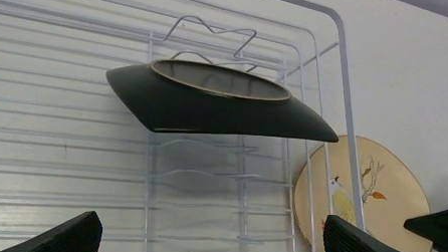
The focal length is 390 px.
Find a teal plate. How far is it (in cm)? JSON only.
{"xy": [217, 110], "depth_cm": 28.2}
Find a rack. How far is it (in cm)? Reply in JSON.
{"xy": [26, 90], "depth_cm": 38.0}
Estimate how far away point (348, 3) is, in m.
0.596
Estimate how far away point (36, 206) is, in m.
0.363
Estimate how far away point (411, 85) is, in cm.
61.8
